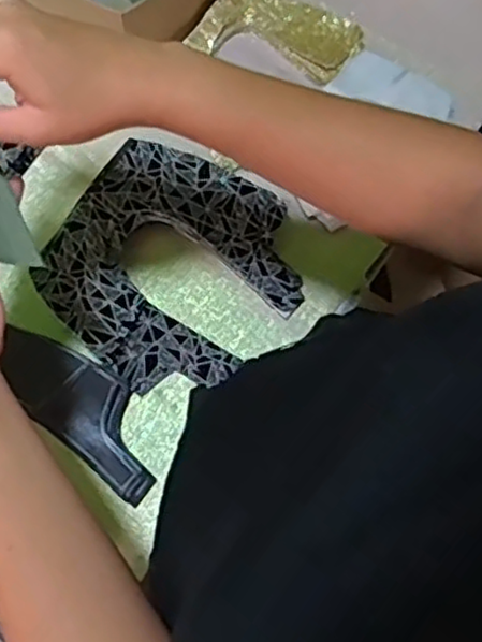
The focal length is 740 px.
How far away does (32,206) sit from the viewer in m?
0.628

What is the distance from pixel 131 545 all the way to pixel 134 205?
0.273m

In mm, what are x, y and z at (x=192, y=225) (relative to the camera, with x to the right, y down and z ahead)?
(-41, -80, 614)

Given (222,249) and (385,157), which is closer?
(385,157)

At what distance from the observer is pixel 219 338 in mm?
619

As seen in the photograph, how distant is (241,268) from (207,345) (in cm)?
7.0

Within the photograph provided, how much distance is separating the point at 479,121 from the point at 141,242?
323mm

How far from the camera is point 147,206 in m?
0.615

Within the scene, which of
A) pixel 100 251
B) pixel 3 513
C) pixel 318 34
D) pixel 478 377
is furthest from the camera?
pixel 318 34

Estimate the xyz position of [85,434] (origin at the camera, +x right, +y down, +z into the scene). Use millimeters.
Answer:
(-123, 88, 581)

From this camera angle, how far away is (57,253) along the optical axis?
59.7 centimetres

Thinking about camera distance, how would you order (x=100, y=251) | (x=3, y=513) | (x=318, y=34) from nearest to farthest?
1. (x=3, y=513)
2. (x=100, y=251)
3. (x=318, y=34)

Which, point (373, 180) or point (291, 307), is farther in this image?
point (291, 307)

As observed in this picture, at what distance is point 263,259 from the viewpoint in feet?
2.027

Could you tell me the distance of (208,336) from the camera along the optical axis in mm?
619

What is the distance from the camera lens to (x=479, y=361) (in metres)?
0.398

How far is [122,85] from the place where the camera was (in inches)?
13.73

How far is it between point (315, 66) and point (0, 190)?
0.372 meters

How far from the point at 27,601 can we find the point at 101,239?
0.320 m

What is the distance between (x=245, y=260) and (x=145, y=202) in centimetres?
9.7

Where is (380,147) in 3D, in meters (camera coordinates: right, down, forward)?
(0.071, -0.090, 0.384)

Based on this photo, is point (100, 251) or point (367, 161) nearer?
point (367, 161)

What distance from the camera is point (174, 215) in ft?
2.018
